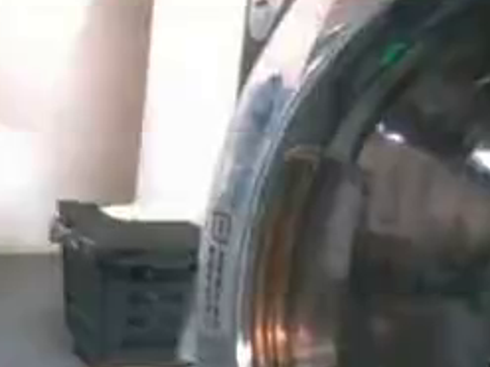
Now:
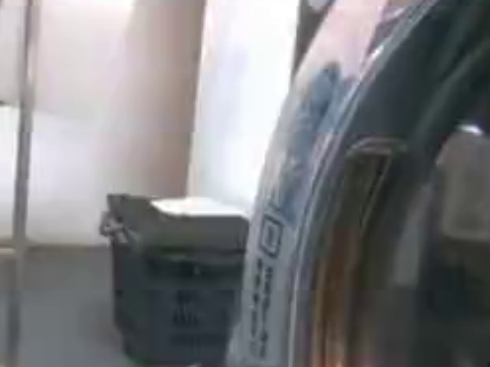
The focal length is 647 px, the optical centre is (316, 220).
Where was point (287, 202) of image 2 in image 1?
[234, 201]
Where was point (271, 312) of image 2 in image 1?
[222, 298]
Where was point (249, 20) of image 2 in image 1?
[197, 31]
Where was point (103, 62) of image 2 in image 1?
[54, 71]
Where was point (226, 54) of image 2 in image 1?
[174, 63]
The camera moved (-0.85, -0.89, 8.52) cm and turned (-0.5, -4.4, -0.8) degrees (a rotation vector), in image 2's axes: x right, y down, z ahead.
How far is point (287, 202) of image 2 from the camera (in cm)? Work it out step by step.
Match in image 1: (234, 201)
Lens distortion: small
Without the rotation = (234, 201) rotated by (0.5, 4.4, 0.8) degrees = (284, 195)
Parallax in y = 195 − 202 = -7 px, too small to triangulate
Depth ≈ 35.5 cm
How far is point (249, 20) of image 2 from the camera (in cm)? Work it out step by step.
Match in image 1: (197, 31)
Lens distortion: small
Without the rotation = (197, 31) rotated by (0.5, 4.4, 0.8) degrees = (250, 26)
Parallax in y = 26 − 20 = 6 px, too small to triangulate
Depth ≈ 186.0 cm
